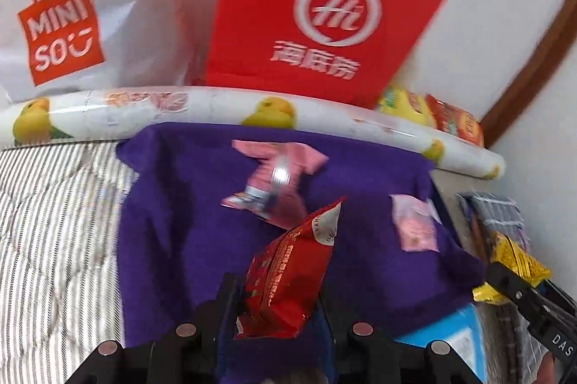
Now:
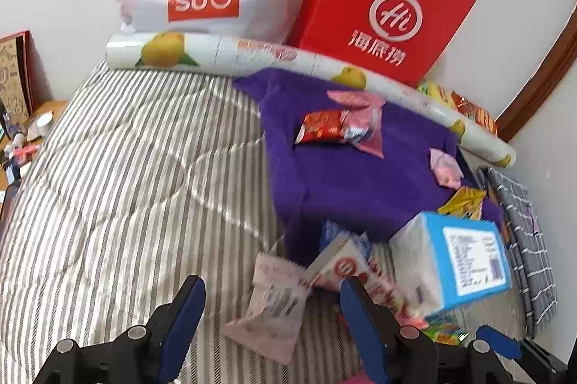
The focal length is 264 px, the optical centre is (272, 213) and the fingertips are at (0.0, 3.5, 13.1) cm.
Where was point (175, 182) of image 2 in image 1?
[51, 316]
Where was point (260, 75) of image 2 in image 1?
[141, 137]
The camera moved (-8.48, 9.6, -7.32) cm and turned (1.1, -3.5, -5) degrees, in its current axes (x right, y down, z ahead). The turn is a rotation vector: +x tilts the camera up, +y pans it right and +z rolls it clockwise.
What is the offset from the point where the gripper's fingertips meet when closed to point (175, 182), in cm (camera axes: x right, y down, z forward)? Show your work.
In image 1: (51, 316)
Lens distortion: too large to triangulate
Depth by eye ≈ 22.1 cm
Right of the camera ≈ -8.6 cm
Down from the camera ≈ -2.7 cm
Offset = (right, down, depth) − fingertips = (-8.6, -2.7, 22.1) − (0.0, 3.5, 13.1) = (-8.6, -6.2, 9.0) cm
Between the fingers? no
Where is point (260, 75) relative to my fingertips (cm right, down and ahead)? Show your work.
In image 1: (141, 137)
Lens distortion: too large to triangulate
Depth by eye ≈ 28.9 cm
Right of the camera ≈ -1.4 cm
Down from the camera ≈ -16.7 cm
Offset = (right, down, depth) − fingertips = (-1.4, -16.7, 28.9) − (0.0, 3.5, 13.1) = (-1.4, -20.2, 15.8) cm
Between the fingers? no
